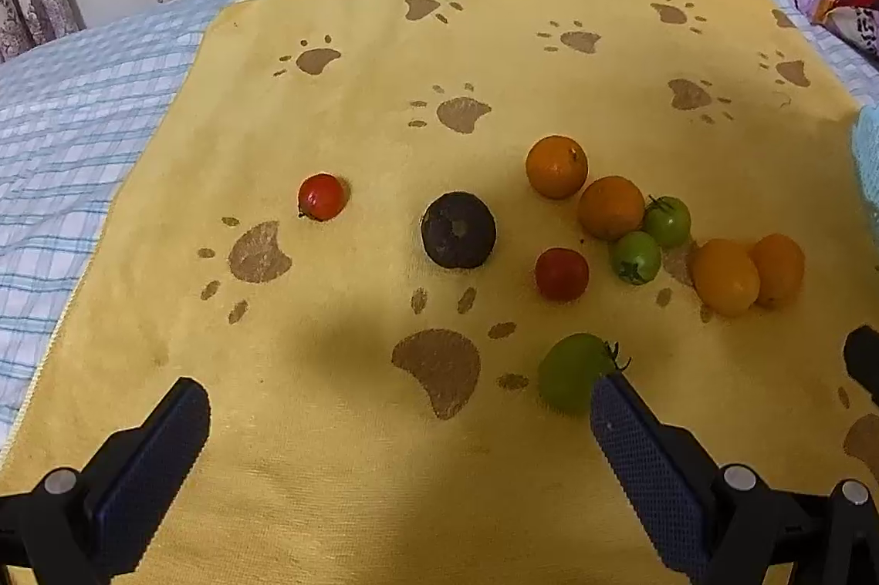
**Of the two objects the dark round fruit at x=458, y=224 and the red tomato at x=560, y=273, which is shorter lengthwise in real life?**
The red tomato

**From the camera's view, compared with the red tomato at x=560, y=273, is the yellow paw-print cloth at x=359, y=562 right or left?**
Left

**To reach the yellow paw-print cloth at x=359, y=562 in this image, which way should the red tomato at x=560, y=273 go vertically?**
Down

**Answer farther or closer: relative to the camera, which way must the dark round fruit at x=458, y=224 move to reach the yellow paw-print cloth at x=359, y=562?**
Closer

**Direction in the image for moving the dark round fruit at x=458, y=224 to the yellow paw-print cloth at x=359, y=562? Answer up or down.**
Down

